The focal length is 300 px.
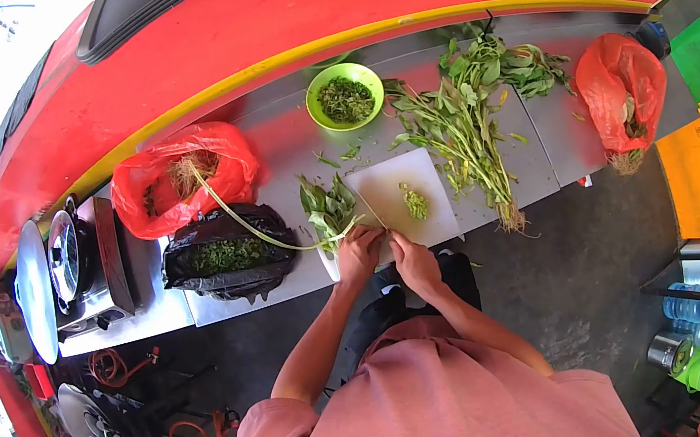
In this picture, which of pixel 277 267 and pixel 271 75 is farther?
pixel 271 75

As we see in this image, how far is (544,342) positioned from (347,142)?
156.7 centimetres

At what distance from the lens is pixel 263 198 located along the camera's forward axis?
71.9cm

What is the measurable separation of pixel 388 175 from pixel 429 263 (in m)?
0.219

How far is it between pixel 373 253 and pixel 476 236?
0.944 metres

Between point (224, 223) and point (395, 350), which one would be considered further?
point (224, 223)

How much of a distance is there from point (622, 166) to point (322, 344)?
83.6 centimetres

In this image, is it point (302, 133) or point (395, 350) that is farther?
point (302, 133)

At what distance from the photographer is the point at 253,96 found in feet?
2.407

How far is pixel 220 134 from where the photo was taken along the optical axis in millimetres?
665

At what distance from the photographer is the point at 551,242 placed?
1.386 meters

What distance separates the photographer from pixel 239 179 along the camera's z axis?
0.662 meters

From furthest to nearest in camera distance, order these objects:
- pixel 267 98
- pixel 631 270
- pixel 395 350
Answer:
pixel 631 270 > pixel 267 98 > pixel 395 350

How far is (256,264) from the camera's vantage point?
0.642 meters

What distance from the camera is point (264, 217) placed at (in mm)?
635

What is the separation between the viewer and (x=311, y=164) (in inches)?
27.35

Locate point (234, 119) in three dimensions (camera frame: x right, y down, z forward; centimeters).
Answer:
(-32.0, -26.5, 75.4)

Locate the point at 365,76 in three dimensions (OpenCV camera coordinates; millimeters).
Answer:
(29, -335, 658)

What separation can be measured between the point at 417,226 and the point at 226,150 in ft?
1.499

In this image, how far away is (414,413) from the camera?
0.255 metres

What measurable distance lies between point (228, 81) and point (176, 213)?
336 millimetres

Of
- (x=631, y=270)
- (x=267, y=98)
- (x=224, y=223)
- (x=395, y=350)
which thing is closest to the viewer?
(x=395, y=350)

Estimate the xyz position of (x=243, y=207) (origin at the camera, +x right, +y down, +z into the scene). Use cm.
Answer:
(-23.8, -2.4, 64.6)
